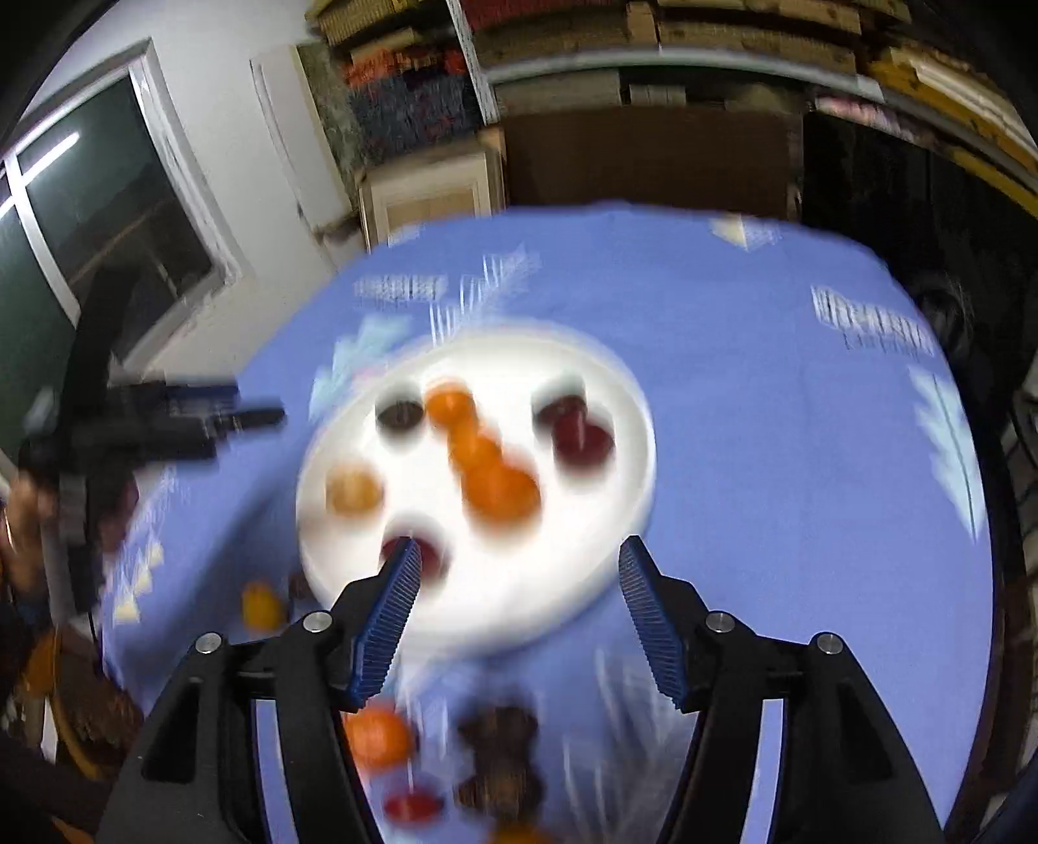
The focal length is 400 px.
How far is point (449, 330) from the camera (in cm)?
41.6
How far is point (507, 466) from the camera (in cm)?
22.9
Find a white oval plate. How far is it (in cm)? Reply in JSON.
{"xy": [503, 593], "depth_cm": 21.9}
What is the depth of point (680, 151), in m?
0.781
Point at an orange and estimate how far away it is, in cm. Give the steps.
Location: (448, 402)
Edge pixels: (427, 415), (470, 394)
Size in pixels = √((470 − 427)² + (415 − 394)²) = 48 px
Actual size ≈ 3.6 cm
Depth = focal length × actual size ÷ size in pixels = 400 × 3.6 ÷ 48 = 30.0 cm
